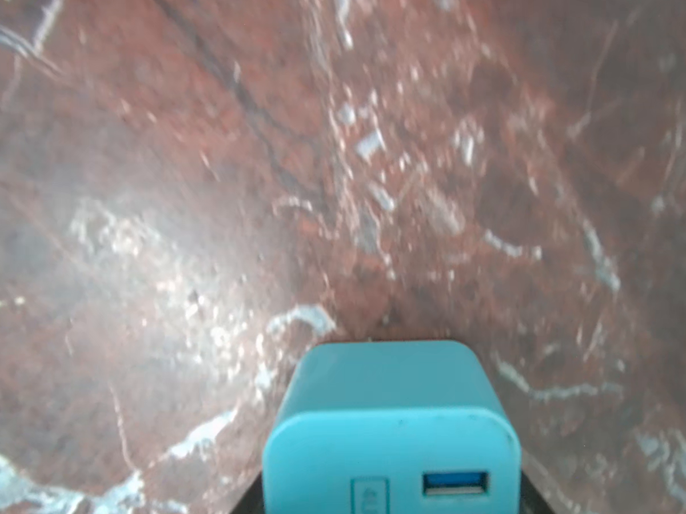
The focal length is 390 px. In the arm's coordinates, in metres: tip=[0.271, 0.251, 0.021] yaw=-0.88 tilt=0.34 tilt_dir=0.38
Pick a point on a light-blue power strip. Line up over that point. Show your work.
Light-blue power strip: pixel (390, 455)
Spot straight below the gripper: (393, 482)
Offset right in the image ~ -0.002 m
Offset up in the image ~ 0.021 m
Image right, in the arm's axes = (cos(yaw), sin(yaw)) = (cos(-0.88), sin(-0.88)) = (0.637, -0.771)
Image up, in the arm's axes = (-sin(yaw), cos(yaw)) = (0.771, 0.637)
Move = offset right * image right + offset up * image up = -0.002 * (0.637, -0.771) + 0.021 * (0.771, 0.637) = (0.015, 0.015) m
New position = tip + move = (0.271, 0.251) + (0.015, 0.015) = (0.286, 0.266) m
Distance to move = sqrt(0.015**2 + 0.015**2) = 0.021 m
Already lined up (within 0.02 m)? 0.021 >= 0.02, so no
